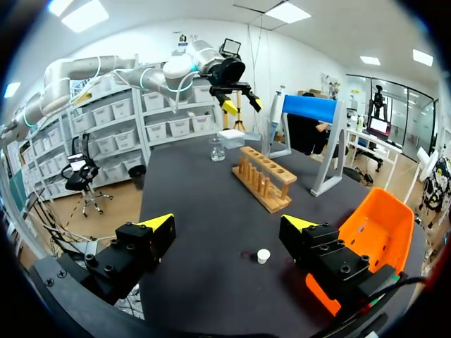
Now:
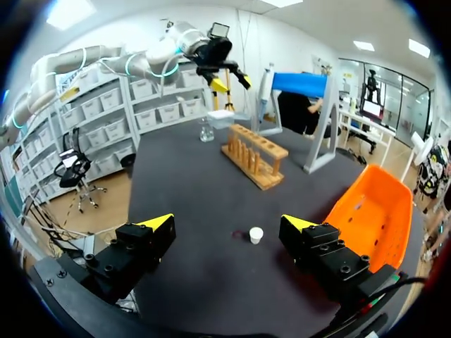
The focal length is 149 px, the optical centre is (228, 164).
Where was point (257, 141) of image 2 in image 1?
[267, 165]
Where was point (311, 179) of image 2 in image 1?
[318, 203]
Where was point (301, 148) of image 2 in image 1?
[310, 172]
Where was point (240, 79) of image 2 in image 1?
[252, 101]
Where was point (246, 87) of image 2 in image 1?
[257, 110]
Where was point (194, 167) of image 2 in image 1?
[204, 186]
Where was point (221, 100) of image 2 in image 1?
[231, 118]
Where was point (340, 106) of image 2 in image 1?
[348, 125]
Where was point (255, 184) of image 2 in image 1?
[264, 207]
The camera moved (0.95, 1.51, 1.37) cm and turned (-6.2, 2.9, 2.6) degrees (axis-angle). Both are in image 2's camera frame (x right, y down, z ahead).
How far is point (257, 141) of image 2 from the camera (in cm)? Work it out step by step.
Match in image 1: (267, 165)
Lens distortion: small
Corrected for the turn = (267, 165) rotated by (6.2, -2.9, -2.6) degrees = (259, 147)
Parallax in y = 147 - 141 = 6 px, too small to triangulate
Depth by eye ~ 36.7 cm
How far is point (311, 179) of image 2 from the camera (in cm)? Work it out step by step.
Match in image 1: (318, 203)
Lens distortion: too large to triangulate
Depth by eye ~ 34.8 cm
